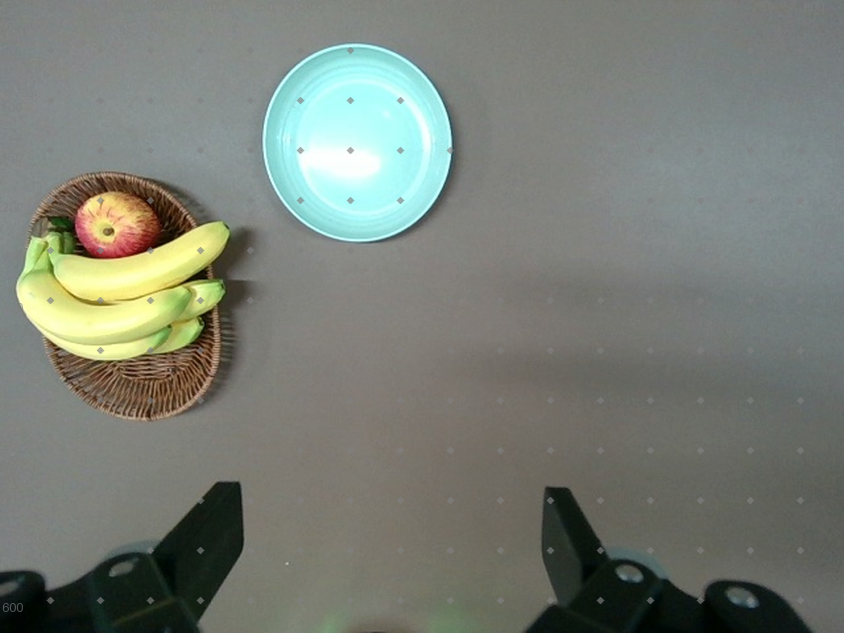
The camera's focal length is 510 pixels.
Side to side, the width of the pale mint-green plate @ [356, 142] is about twenty centimetres.
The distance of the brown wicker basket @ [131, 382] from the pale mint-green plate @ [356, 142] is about thirty-nine centimetres.
